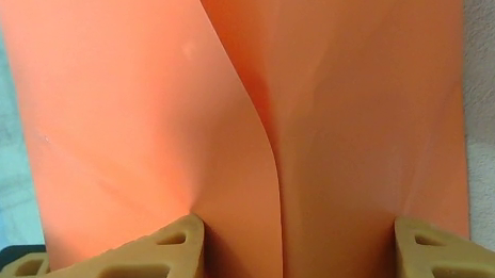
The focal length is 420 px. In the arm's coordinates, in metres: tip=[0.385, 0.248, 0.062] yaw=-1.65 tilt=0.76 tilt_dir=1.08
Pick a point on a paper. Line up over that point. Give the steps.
Paper: pixel (284, 48)
Spot straight below the gripper: (305, 240)
Error right in the image: about 0.003 m
Error up in the image: about 0.044 m
Image right, in the arm's axes = (cos(yaw), sin(yaw)) = (cos(-1.65), sin(-1.65)) = (-0.079, -0.997)
Image up, in the arm's axes = (-sin(yaw), cos(yaw)) = (0.997, -0.079)
Move = error right * image right + error up * image up = 0.003 * (-0.079, -0.997) + 0.044 * (0.997, -0.079) = (0.044, -0.006) m
Goal = tip + move = (0.385, 0.248) + (0.044, -0.006) = (0.429, 0.242) m
Distance to move = sqrt(0.044^2 + (-0.006)^2) = 0.044 m
Lined up before the move (within 0.02 m)? 0.044 >= 0.02, so no
